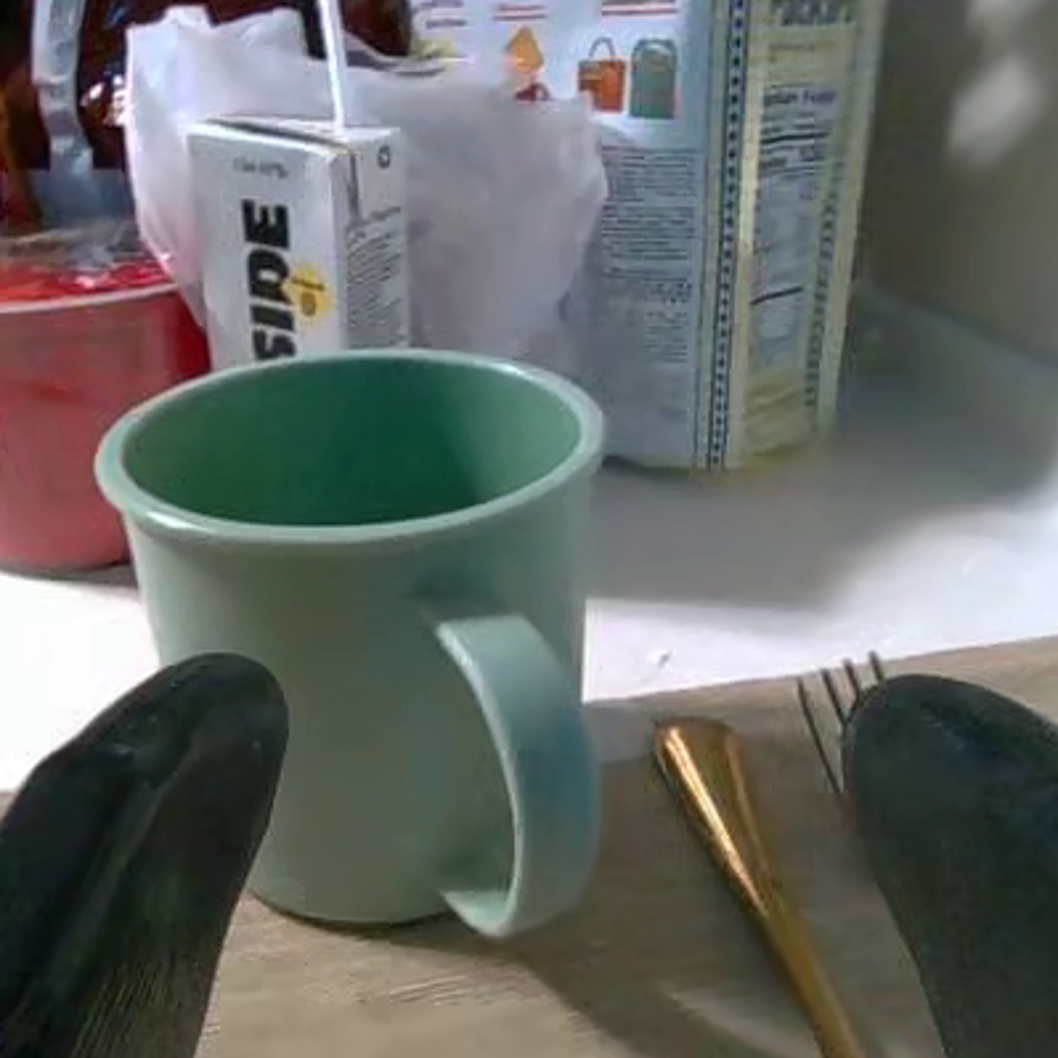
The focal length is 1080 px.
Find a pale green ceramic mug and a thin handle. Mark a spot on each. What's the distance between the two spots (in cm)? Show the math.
Pale green ceramic mug: pixel (324, 568), depth ≈ 14.6 cm
Thin handle: pixel (513, 650), depth ≈ 14.3 cm
Offset in the image plane ≈ 2.8 cm
Depth offset = 14.6 − 14.3 = 0.3 cm
Total distance = √(offset in the image plane² + depth offset²) = √(2.8² + 0.3²) = 2.8 cm
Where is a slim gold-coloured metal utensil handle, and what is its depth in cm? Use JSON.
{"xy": [701, 762], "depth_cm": 22.0}
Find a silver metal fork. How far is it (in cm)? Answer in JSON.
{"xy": [831, 688], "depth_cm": 24.0}
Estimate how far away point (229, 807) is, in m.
0.09
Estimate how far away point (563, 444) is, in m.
0.19
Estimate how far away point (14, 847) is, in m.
0.07
